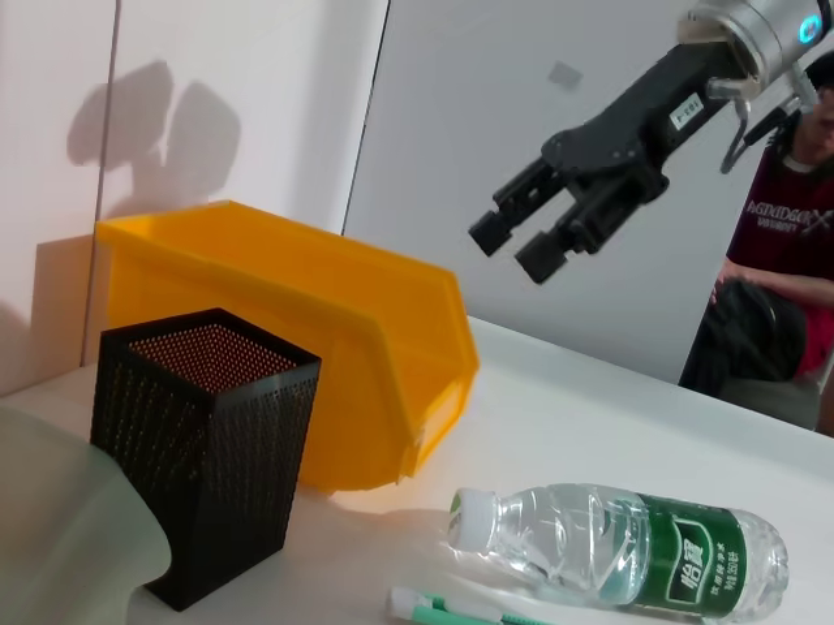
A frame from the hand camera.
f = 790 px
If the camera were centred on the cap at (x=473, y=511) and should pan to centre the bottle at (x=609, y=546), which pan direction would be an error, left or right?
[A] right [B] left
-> B
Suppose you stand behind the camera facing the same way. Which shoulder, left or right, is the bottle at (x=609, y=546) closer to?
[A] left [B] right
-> B
